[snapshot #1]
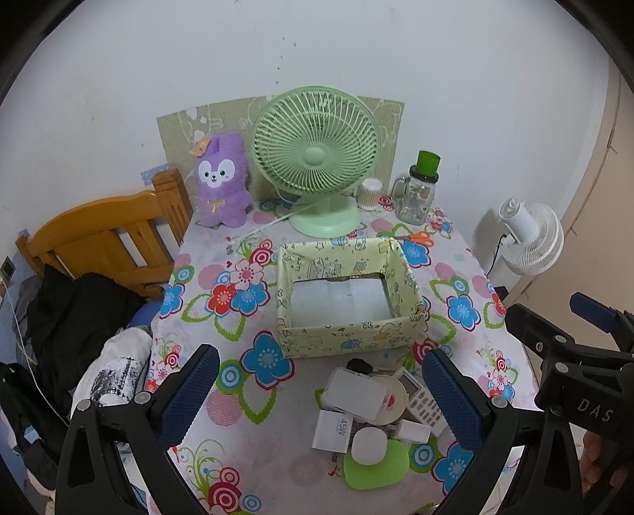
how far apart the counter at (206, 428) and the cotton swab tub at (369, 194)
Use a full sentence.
The distance separating the counter at (206, 428) and the cotton swab tub at (369, 194) is roughly 59.3 centimetres.

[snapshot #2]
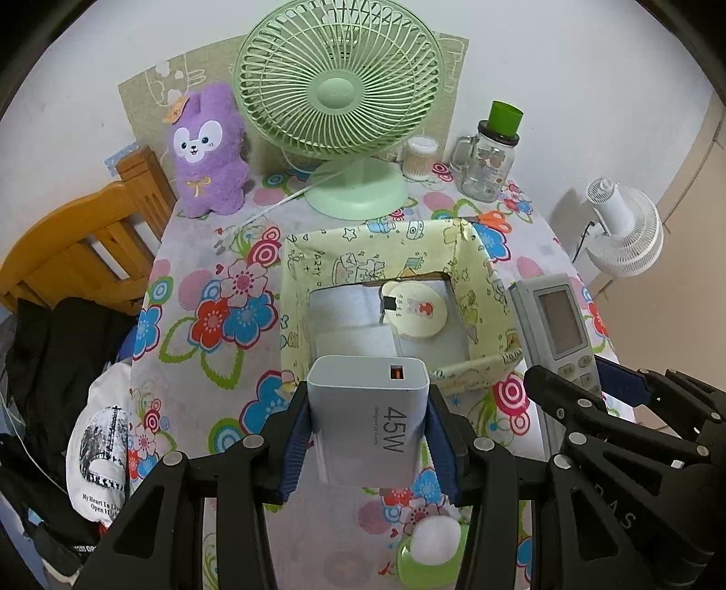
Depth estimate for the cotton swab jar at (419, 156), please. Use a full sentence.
The cotton swab jar at (419, 156) has a depth from the camera of 41.8 centimetres.

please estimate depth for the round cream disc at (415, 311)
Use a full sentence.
The distance from the camera to the round cream disc at (415, 311) is 30.8 centimetres.

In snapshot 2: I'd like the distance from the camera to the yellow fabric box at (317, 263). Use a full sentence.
The z-distance from the camera to the yellow fabric box at (317, 263) is 28.5 centimetres.

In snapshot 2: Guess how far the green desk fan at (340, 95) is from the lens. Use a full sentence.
The distance from the camera to the green desk fan at (340, 95) is 19.7 centimetres.

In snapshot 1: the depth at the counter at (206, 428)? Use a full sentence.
Along the camera's viewing axis, the counter at (206, 428) is 27.7 centimetres out.

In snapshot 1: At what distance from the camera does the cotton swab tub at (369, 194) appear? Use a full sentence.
From the lens, the cotton swab tub at (369, 194) is about 57.2 centimetres away.

